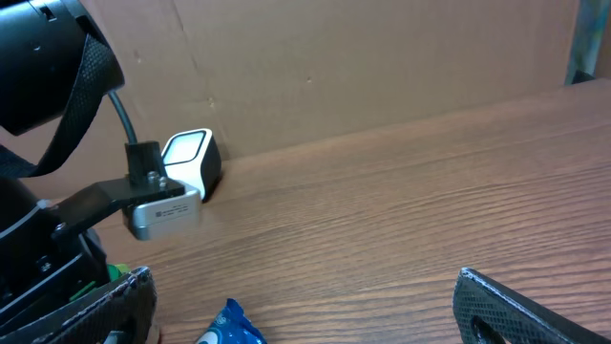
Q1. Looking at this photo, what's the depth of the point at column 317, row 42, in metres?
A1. 0.545 metres

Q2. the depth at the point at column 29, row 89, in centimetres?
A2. 13.5 centimetres

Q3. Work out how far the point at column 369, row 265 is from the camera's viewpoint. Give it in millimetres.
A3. 316 millimetres

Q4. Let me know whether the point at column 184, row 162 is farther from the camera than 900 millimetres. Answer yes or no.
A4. no

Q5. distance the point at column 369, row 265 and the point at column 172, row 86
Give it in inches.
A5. 19.1 inches

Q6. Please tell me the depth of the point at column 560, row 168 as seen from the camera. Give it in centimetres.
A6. 37.6 centimetres

